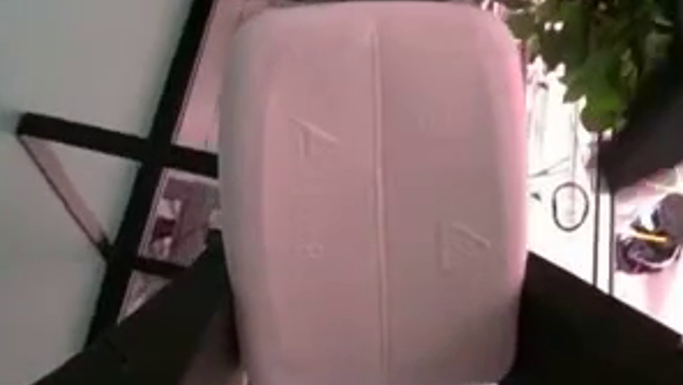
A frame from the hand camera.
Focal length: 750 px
Q1. Would the surface at (160,74) be more than 0.3 m from the camera in this shot? (Y/N)
A1. Y.

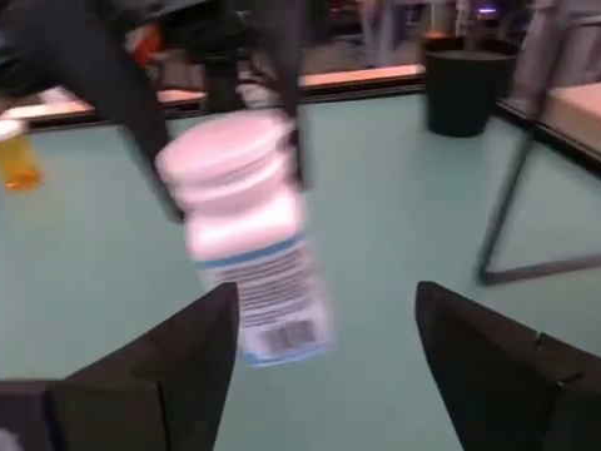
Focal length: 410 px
Q2. Would the surface at (372,19) be more than 2 m from the camera in this shot? (Y/N)
A2. Y.

